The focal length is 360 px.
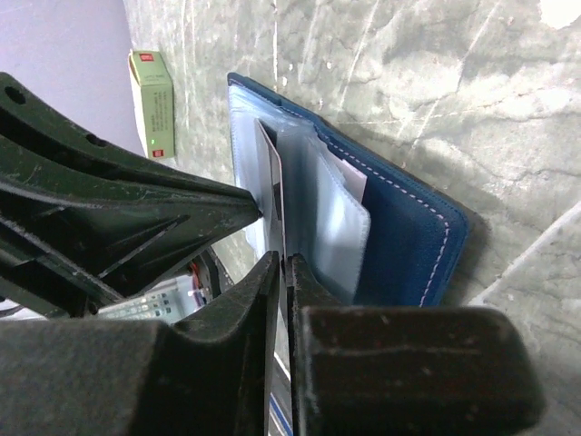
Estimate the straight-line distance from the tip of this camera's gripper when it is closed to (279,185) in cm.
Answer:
3.0

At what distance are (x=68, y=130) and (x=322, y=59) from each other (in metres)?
0.113

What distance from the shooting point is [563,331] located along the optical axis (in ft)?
0.254

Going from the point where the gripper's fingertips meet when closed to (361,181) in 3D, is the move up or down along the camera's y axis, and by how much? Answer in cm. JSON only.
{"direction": "up", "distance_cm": 2.8}

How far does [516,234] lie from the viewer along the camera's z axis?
82 mm

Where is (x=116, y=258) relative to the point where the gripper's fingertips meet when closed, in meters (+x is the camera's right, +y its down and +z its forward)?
(-0.081, 0.003, 0.016)

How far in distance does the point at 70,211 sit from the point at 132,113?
538 mm

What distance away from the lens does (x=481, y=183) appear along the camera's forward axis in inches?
3.41

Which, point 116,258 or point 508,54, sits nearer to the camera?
point 508,54

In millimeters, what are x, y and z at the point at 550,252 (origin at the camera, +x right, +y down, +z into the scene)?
(54, 8, 76)

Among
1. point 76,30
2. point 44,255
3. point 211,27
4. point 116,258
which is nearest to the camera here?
point 44,255

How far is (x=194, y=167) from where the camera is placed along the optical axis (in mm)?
364

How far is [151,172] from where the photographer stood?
16.7cm

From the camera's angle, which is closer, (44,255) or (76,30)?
(44,255)

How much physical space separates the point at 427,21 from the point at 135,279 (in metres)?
0.166

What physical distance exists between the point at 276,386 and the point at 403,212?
0.760ft

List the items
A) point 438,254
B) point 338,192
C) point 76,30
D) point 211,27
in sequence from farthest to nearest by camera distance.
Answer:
point 76,30 > point 211,27 > point 338,192 > point 438,254

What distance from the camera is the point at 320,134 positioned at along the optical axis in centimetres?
13.4

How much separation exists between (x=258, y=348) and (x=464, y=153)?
0.070m

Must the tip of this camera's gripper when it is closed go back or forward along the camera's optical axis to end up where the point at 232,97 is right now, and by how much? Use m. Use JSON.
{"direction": "forward", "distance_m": 0.033}

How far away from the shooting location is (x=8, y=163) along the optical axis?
123 millimetres

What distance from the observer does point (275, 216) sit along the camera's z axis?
0.536 feet

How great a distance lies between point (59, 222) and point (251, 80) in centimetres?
11.3

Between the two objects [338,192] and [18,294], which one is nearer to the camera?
[338,192]

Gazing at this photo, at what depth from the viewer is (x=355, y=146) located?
0.398ft

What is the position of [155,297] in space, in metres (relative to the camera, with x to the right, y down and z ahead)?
(-0.323, 0.187, 0.812)

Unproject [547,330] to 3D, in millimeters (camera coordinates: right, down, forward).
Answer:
(57, 26, 80)
